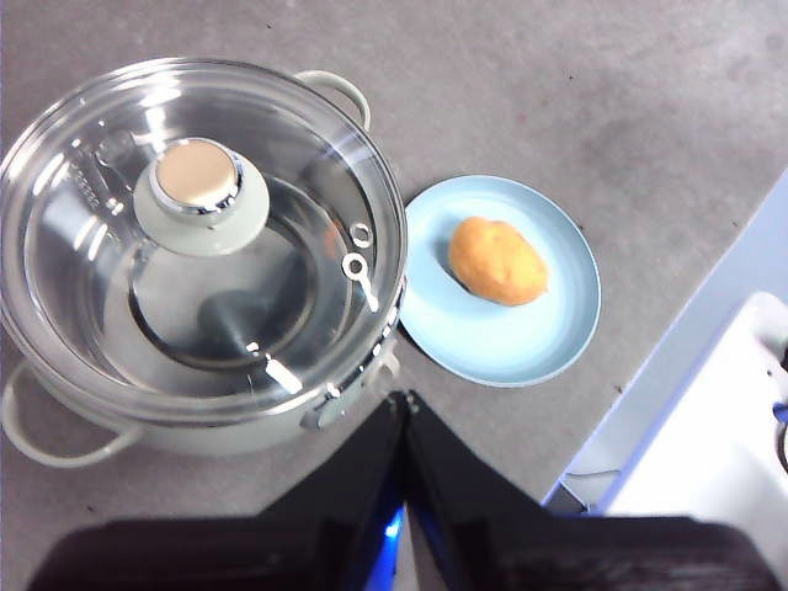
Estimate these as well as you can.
Can the hand, opened 3 centimetres, get around the potato?
Answer: No
Tell me how long the potato is, end to end. I need it in centimeters. A rough figure will do. Say it as you would aloud.
Answer: Nine centimetres
From this vantage point, how far off is the potato? I need it in centimeters. A rough figure will do. Say it as you would aloud.
Answer: Forty-six centimetres
Estimate, in the real 3D scene, the distance from the plate near (x=554, y=334) to the lid near (x=297, y=185). I need it in centimeters. A rough figure will do. Say it as you would aloud.
Answer: Twenty-six centimetres
